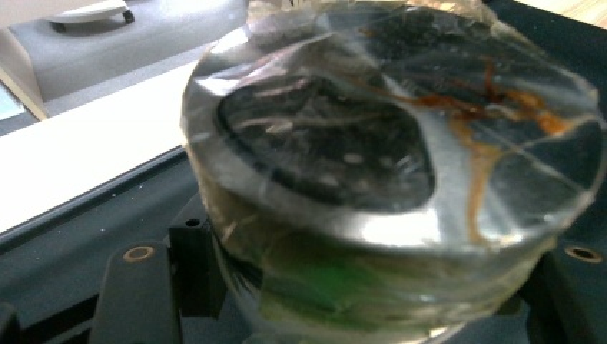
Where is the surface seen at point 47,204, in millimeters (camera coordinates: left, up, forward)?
(149, -19, 180)

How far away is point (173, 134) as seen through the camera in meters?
0.214

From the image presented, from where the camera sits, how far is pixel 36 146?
20.9 centimetres

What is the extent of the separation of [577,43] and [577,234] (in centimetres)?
19.5

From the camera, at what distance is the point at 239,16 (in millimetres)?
1583

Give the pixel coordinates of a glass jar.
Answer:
[387,165]

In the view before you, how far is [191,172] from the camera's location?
0.565ft

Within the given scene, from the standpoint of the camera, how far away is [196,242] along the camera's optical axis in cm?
7.7

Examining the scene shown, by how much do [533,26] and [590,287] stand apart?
0.947 ft

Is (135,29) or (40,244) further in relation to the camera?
(135,29)

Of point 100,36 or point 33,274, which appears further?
point 100,36

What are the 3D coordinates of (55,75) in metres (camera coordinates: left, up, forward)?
(1.041, 0.406, 1.289)

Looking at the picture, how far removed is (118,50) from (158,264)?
1658 millimetres

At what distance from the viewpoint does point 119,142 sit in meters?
0.210

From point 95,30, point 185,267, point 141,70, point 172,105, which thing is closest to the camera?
point 185,267

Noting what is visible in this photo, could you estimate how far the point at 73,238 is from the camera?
0.149m

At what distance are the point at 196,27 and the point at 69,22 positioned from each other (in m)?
0.591

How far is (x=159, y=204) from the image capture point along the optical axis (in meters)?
0.160
